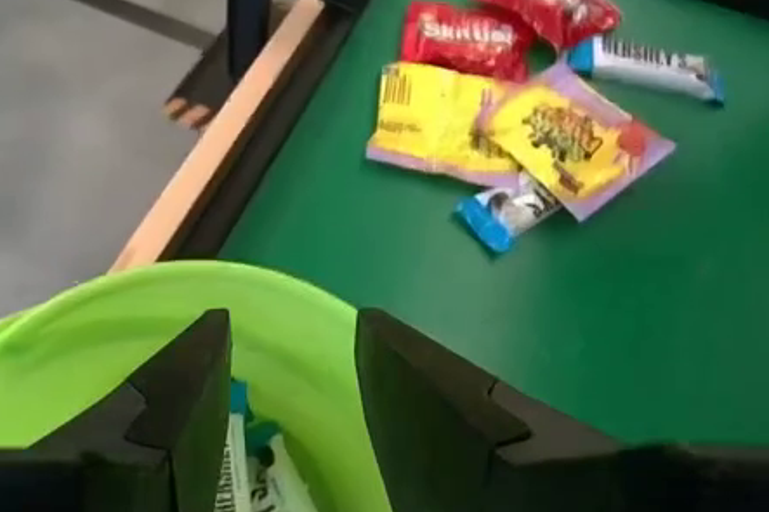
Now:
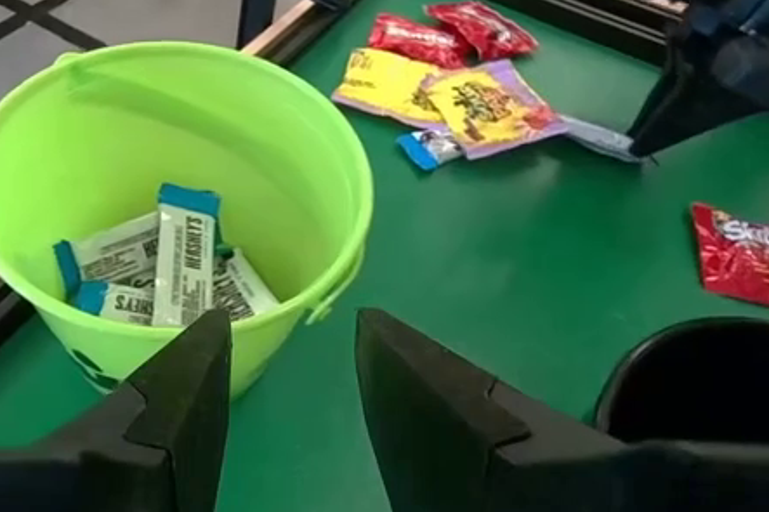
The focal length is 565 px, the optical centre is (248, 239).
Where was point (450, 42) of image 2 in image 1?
[508, 36]
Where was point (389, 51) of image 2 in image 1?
[430, 63]
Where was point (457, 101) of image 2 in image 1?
[535, 140]
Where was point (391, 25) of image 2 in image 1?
[427, 19]
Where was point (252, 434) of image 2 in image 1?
out of view
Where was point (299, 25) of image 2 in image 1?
[311, 40]
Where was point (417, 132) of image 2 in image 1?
[482, 194]
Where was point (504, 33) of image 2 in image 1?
[578, 9]
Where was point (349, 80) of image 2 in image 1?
[386, 124]
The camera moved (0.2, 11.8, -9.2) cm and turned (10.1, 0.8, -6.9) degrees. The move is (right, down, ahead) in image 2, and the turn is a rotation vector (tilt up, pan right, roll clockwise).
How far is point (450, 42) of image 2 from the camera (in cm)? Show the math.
Same point in image 1: (508, 36)
Lens distortion: small
With the camera's turn undone = (508, 36) rotated by (-10.1, -0.8, 6.9) degrees = (504, 174)
Disparity in y = 174 - 42 = 132 px
Pixels from centre = 174 - 239 = -65 px
Depth = (focal length × move down - pixels from centre × move ahead) / disparity = (565 × 11.8 - (-65) × (-9.2)) / 132 = (6667 - 598) / 132 = 6069 / 132 = 46.0 cm
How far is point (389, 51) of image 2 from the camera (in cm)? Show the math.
Same point in image 1: (430, 63)
Lens distortion: small
With the camera's turn undone = (430, 63) rotated by (-10.1, -0.8, 6.9) degrees = (428, 189)
Disparity in y = 189 - 51 = 138 px
Pixels from centre = 189 - 239 = -50 px
Depth = (focal length × move down - pixels from centre × move ahead) / disparity = (565 × 11.8 - (-50) × (-9.2)) / 138 = (6667 - 460) / 138 = 6207 / 138 = 45.0 cm
